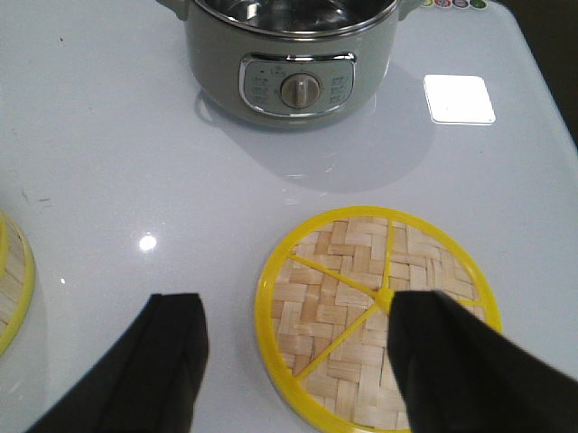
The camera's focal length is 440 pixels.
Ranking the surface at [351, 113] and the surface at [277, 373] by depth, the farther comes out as the surface at [351, 113].
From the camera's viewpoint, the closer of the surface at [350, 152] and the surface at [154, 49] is the surface at [350, 152].
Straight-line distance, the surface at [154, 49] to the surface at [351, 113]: 28.4 cm.
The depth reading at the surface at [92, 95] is 55.8 cm.
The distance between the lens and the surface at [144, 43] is 61.7 cm.
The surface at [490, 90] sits 60.3 cm from the camera.
